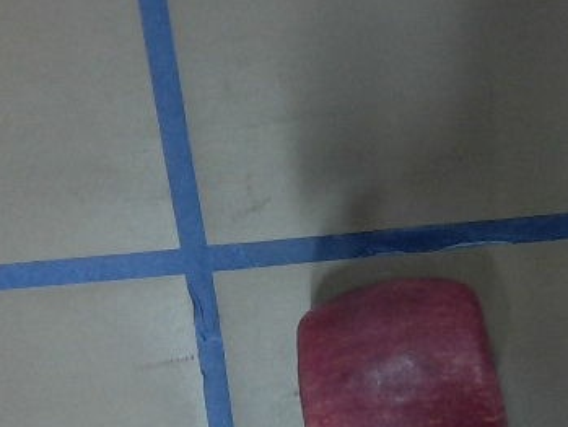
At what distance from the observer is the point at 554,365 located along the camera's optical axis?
286 millimetres

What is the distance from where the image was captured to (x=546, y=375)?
0.943 ft

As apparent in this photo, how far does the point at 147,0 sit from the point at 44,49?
4.1 cm

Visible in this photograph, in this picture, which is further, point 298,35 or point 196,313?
point 196,313

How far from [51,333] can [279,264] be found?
0.092 m

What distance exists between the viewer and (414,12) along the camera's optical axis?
264mm

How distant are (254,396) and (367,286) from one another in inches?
2.96

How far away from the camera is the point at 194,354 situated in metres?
0.300

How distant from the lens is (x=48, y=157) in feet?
0.947

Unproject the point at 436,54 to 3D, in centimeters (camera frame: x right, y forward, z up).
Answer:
(5.4, 26.6, 5.7)

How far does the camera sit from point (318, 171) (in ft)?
0.917

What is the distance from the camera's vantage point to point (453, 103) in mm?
269

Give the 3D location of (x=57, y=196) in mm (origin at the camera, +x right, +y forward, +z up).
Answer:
(-82, 292, 6)

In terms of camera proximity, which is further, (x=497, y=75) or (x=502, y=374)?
(x=502, y=374)

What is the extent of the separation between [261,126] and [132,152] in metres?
0.048

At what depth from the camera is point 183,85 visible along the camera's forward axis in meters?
0.278

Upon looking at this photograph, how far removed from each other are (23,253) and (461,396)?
173 mm

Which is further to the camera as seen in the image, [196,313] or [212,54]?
[196,313]

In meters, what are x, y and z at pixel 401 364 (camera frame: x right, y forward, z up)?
(0.035, 0.226, -0.046)

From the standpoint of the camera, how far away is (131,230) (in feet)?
0.957

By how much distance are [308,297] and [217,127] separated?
7.2 cm
